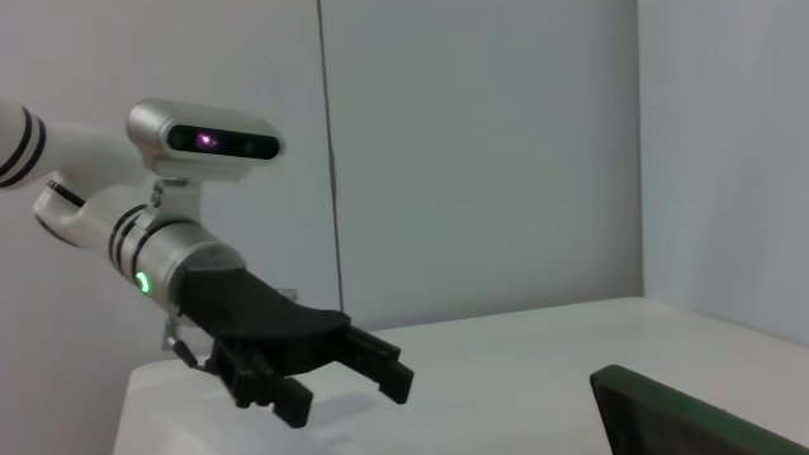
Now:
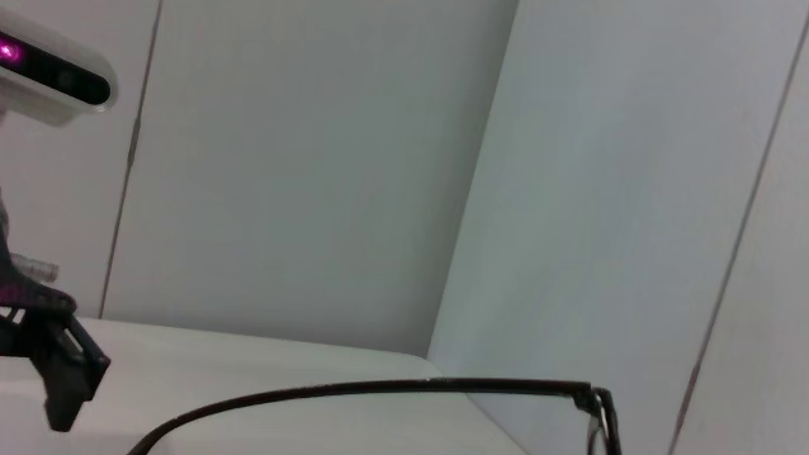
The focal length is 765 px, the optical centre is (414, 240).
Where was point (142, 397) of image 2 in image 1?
[422, 374]
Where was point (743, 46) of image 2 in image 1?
out of view
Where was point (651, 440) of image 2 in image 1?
out of view
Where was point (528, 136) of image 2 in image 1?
[696, 39]
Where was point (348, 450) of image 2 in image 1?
hidden
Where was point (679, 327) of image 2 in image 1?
out of view
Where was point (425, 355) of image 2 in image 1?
[642, 294]
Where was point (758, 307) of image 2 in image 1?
out of view
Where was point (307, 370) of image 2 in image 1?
[547, 326]
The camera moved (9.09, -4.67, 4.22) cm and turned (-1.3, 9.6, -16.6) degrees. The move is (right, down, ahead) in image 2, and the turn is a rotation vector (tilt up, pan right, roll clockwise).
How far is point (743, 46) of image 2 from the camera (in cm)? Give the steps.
Same point in image 1: out of view, so can't triangulate
Depth ≈ 57.3 cm
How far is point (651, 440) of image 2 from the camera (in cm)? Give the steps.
Same point in image 1: out of view, so can't triangulate
Depth ≈ 59.6 cm
